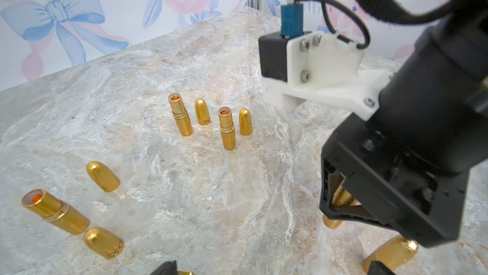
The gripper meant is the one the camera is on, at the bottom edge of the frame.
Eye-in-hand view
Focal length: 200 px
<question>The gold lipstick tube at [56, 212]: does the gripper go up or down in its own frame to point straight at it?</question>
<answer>In the gripper's frame, pointing straight at the gold lipstick tube at [56, 212] requires the gripper to move down.</answer>
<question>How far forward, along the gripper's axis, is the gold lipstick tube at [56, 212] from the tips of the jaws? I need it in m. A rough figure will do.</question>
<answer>The forward offset of the gold lipstick tube at [56, 212] from the gripper's fingertips along the gripper's axis is 0.08 m.</answer>
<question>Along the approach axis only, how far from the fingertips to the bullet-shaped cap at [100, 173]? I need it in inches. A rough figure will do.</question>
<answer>Looking down the gripper's axis, the fingertips are behind the bullet-shaped cap at [100, 173] by 5 in.</answer>
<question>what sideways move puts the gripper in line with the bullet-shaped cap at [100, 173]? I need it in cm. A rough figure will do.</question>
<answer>For the fingers to line up with the bullet-shaped cap at [100, 173], the hand should shift 19 cm to the left.</answer>
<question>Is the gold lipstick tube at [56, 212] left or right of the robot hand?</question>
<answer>The gold lipstick tube at [56, 212] lies to the gripper's left.</answer>
